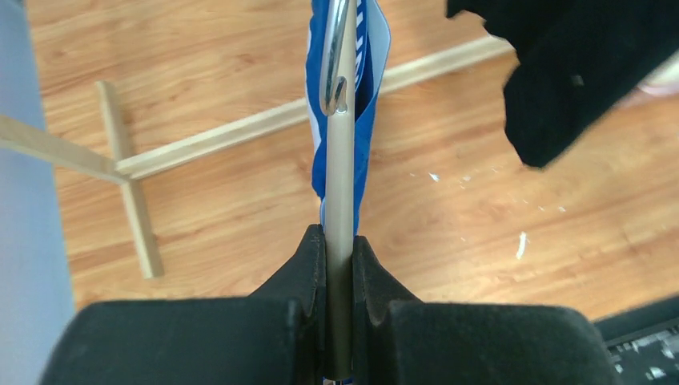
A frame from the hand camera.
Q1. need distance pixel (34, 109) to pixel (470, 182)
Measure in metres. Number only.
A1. 0.603

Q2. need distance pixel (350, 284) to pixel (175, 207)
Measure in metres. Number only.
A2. 0.395

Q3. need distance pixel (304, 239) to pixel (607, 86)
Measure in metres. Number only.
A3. 0.154

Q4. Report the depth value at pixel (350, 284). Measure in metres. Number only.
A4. 0.115

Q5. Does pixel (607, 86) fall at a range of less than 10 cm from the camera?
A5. no

